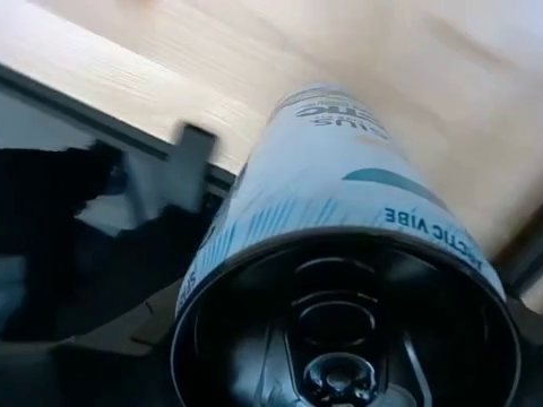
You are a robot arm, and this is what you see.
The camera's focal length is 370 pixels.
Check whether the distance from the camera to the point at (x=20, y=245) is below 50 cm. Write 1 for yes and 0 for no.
1

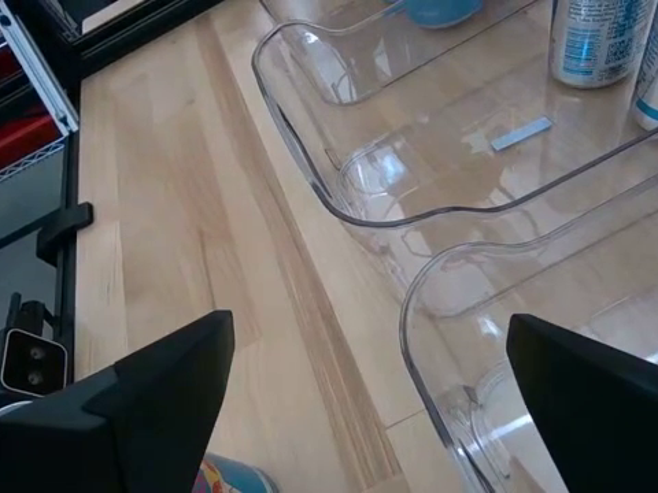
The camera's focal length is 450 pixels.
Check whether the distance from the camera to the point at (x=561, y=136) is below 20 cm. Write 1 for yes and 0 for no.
0

